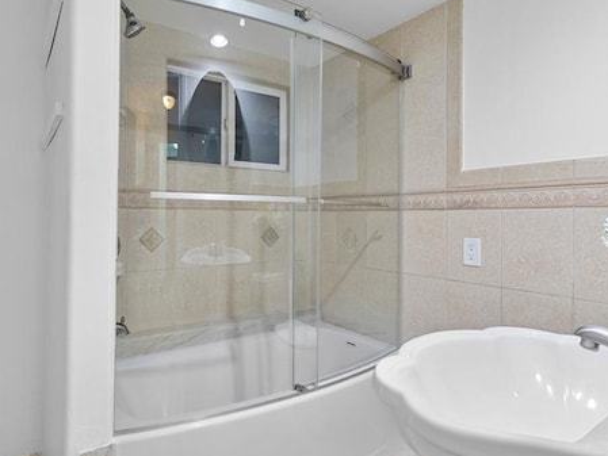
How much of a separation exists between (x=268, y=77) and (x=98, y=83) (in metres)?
0.85

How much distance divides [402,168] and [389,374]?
1.43 m

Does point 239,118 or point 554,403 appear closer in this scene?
point 554,403

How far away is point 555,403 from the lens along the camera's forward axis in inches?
44.0

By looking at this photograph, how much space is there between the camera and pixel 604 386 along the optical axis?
1.11m

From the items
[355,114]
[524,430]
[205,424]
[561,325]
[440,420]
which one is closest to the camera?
[440,420]

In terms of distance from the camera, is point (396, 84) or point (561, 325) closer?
point (561, 325)

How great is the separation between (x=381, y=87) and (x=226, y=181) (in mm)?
965

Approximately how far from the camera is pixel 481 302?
1763 mm

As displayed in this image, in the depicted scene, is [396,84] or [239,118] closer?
[239,118]

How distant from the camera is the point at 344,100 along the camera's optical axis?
6.49ft

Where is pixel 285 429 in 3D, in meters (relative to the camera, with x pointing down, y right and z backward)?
(0.70, -0.07, -1.39)

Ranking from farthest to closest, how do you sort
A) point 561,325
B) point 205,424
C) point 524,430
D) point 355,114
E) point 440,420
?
point 355,114
point 561,325
point 205,424
point 524,430
point 440,420

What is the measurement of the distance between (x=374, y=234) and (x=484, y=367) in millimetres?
1011

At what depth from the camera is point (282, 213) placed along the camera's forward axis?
1793 mm

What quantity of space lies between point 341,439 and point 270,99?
4.63 feet

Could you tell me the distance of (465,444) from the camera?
62 centimetres

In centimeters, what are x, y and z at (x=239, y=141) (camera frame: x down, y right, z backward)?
(-37, -28, -170)

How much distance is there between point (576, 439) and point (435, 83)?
1.51 m

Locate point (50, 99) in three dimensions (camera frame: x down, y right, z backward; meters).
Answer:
(-0.48, -0.95, -1.41)

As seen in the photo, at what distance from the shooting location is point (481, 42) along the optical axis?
1.79 meters

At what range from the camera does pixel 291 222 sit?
1.80 meters

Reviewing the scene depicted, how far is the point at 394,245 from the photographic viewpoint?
6.91 ft
